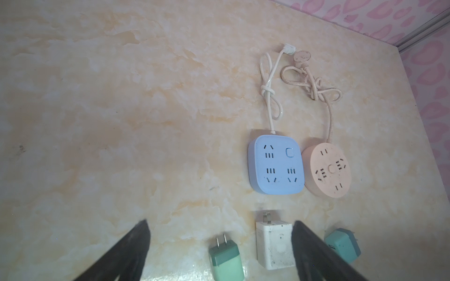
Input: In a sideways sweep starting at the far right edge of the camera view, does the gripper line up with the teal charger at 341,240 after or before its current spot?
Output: before
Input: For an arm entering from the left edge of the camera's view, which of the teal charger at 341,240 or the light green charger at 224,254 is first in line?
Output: the light green charger
